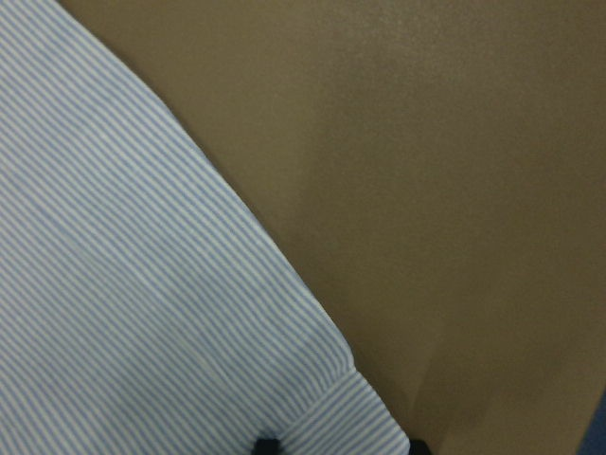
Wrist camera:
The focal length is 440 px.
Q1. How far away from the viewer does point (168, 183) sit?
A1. approximately 14.2 centimetres

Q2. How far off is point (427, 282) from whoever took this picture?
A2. approximately 14.5 centimetres

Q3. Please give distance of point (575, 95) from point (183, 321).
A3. approximately 14.7 centimetres

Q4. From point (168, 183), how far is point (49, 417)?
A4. approximately 8.6 centimetres

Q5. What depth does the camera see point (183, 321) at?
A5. approximately 14.3 centimetres

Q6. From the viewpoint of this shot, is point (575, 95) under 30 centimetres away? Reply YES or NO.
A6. YES

